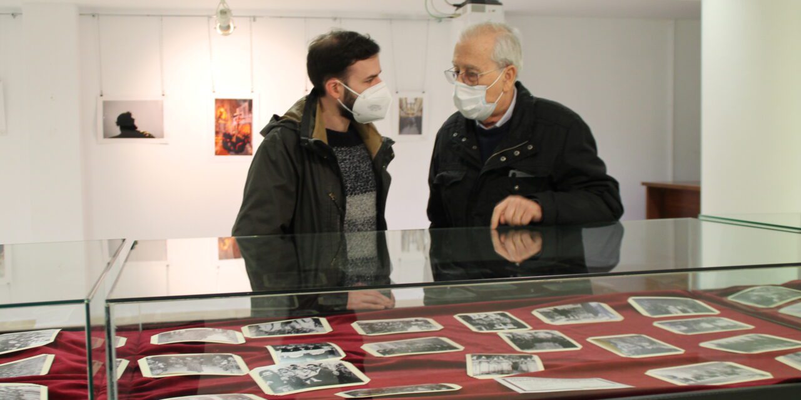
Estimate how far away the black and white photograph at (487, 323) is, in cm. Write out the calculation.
Edges: (454, 315), (530, 328)
Actual size: about 15.0 cm
Apparent size = sqrt((530 - 454)^2 + (328 - 315)^2) = 77 px
Focal length: about 690 px
Distance from the camera = focal length * actual size / apparent size = 690 * 15.0 / 77 = 134.4 cm
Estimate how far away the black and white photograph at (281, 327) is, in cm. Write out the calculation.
Edges: (241, 330), (329, 324)
Actual size: about 15.3 cm
Apparent size = sqrt((329 - 241)^2 + (330 - 324)^2) = 88 px
Distance from the camera = focal length * actual size / apparent size = 690 * 15.3 / 88 = 120.0 cm
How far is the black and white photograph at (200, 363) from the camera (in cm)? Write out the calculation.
Edges: (138, 366), (245, 363)
Actual size: about 17.0 cm
Apparent size = sqrt((245 - 138)^2 + (366 - 363)^2) = 107 px
Distance from the camera = focal length * actual size / apparent size = 690 * 17.0 / 107 = 109.6 cm
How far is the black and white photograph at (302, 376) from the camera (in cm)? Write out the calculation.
Edges: (254, 382), (362, 372)
Actual size: about 17.1 cm
Apparent size = sqrt((362 - 254)^2 + (382 - 372)^2) = 108 px
Distance from the camera = focal length * actual size / apparent size = 690 * 17.1 / 108 = 109.3 cm
